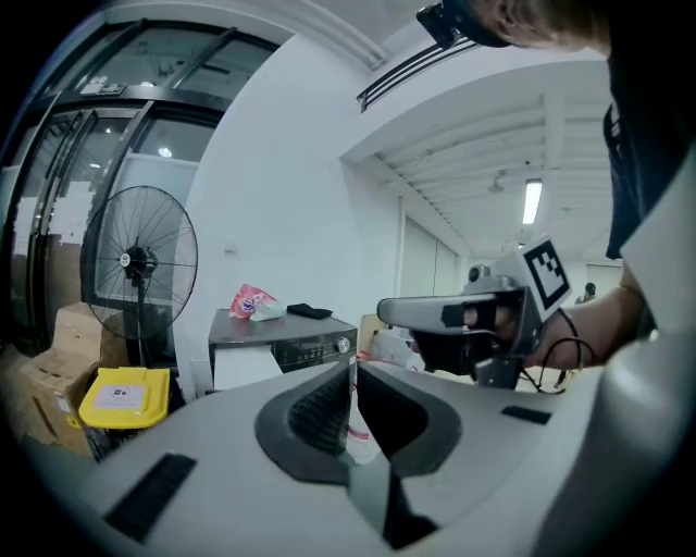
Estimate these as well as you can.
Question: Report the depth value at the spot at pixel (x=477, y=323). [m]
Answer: Estimated at 0.116 m.

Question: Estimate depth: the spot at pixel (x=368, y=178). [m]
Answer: Its depth is about 1.920 m.

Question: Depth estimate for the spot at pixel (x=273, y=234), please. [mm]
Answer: Roughly 1236 mm from the viewpoint.

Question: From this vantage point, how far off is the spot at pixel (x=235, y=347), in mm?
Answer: About 437 mm.

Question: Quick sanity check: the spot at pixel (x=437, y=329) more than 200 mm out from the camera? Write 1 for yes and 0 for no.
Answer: 0

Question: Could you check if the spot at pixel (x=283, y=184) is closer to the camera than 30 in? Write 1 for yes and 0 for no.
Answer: 0

